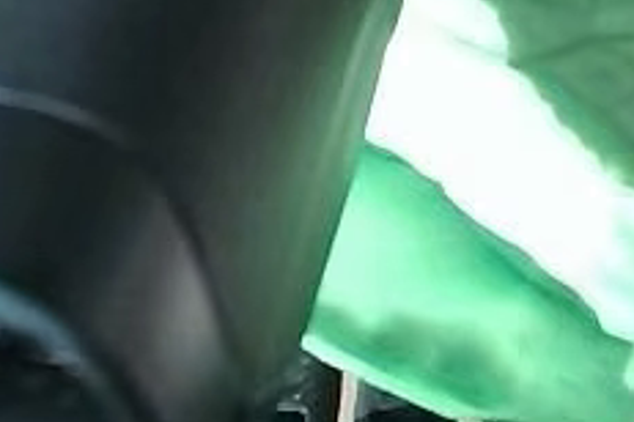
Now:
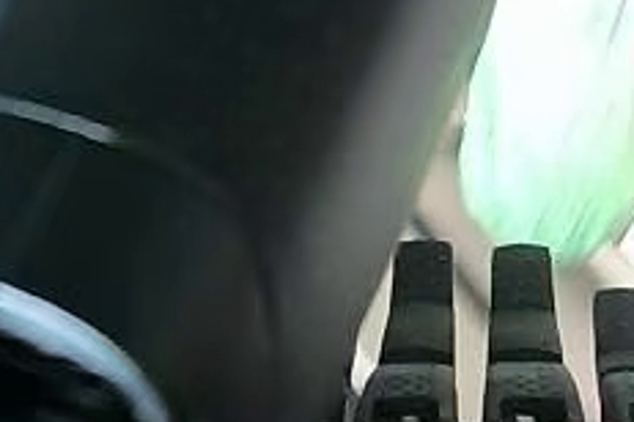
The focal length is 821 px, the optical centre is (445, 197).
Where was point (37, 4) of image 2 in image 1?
on the gripper
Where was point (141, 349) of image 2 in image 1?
on the gripper
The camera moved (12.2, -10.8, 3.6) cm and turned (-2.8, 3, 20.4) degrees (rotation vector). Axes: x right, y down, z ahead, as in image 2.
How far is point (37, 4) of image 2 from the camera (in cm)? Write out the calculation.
Match in image 1: it moves with the camera, so can't triangulate
Depth by eye ≈ 5.7 cm
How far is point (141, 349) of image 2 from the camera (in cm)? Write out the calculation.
Match in image 1: it moves with the camera, so can't triangulate
Depth by eye ≈ 5.1 cm
